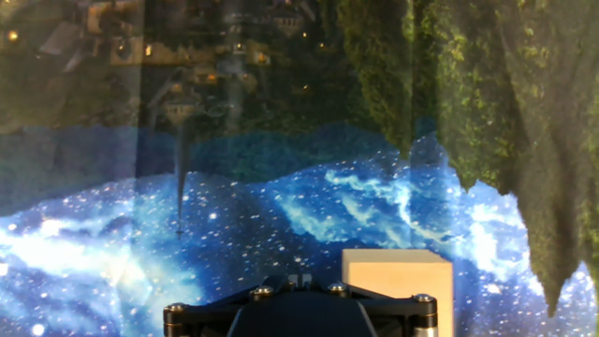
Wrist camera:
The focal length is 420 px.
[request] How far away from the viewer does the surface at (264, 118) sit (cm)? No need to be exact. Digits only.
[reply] 30
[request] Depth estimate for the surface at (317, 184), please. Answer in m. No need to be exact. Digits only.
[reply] 0.30
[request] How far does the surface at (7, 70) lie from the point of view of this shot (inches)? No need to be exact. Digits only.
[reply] 12
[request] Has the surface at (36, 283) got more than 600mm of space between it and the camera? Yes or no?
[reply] no
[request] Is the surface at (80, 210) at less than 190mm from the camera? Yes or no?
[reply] no
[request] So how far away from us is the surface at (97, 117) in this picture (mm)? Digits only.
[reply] 304
